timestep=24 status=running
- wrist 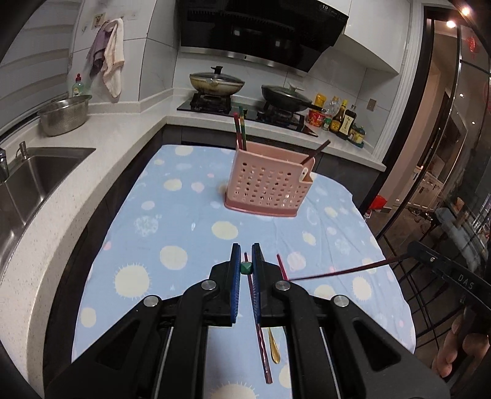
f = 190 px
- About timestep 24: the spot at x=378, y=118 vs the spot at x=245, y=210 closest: the spot at x=245, y=210
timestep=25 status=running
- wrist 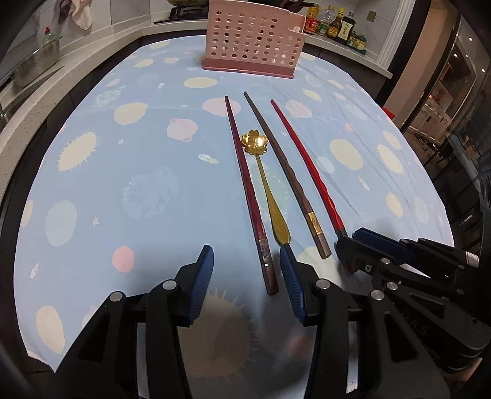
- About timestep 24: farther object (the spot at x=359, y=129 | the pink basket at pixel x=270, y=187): the spot at x=359, y=129
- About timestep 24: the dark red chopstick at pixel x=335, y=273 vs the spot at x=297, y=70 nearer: the dark red chopstick at pixel x=335, y=273
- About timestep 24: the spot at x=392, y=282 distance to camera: 0.348 m
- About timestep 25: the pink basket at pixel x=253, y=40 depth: 0.242 m
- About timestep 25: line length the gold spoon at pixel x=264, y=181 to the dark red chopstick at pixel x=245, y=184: 0.017 m
